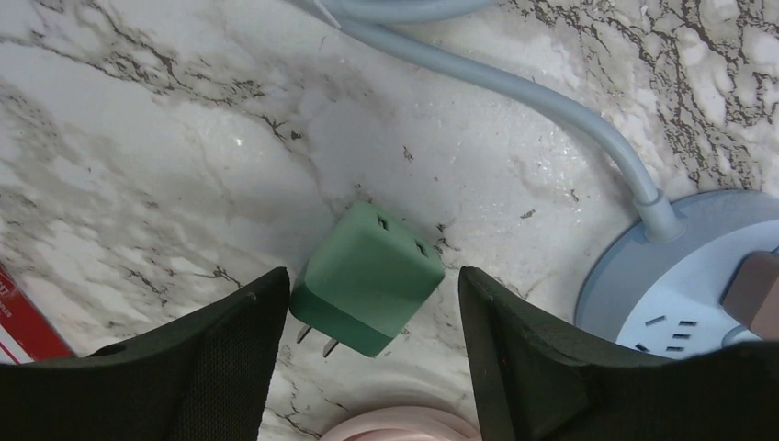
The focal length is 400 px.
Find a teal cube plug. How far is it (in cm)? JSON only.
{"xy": [371, 275], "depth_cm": 13.3}
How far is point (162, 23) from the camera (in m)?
0.125
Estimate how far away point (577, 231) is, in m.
0.165
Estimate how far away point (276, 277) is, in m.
0.131
